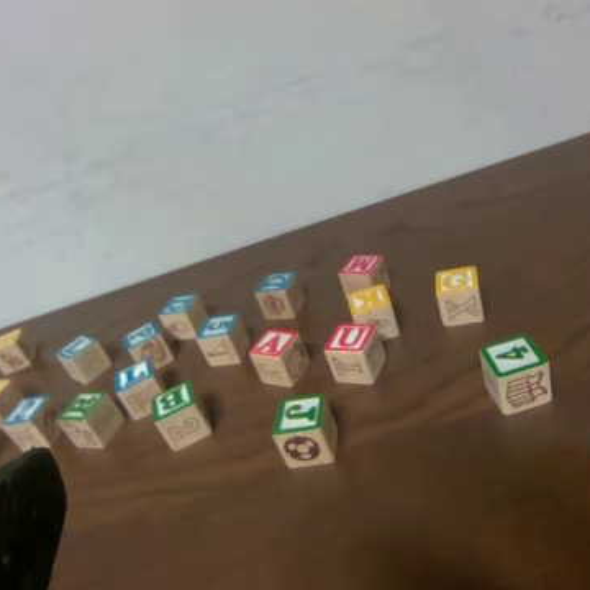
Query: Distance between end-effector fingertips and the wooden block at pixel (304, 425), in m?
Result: 0.221
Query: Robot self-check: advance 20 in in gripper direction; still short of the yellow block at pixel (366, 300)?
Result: no
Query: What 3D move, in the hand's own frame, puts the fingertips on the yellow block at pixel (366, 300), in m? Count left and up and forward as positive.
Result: -0.033, -0.101, 0.291
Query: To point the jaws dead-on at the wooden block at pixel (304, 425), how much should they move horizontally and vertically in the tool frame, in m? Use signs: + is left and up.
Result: 0.010, -0.129
